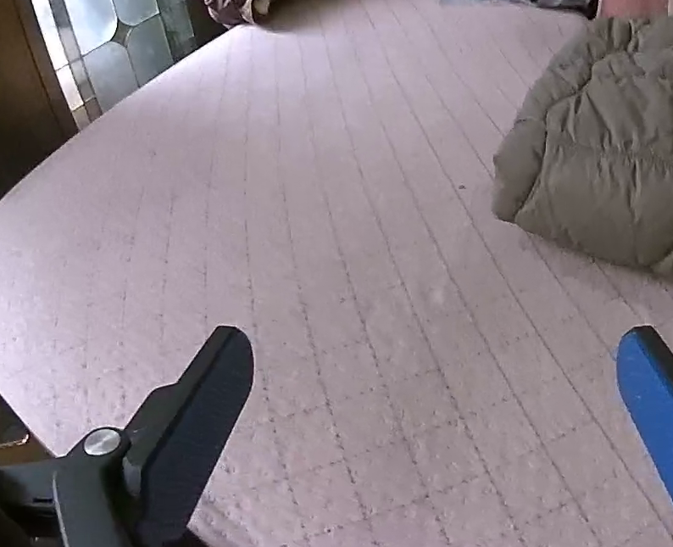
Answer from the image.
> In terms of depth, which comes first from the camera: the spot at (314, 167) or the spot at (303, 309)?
The spot at (303, 309).
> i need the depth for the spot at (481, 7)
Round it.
66cm.
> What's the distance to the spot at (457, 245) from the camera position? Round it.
37cm.
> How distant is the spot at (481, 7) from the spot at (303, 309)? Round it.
56cm.
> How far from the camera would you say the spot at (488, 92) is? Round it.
51cm.
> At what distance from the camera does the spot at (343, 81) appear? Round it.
58cm.
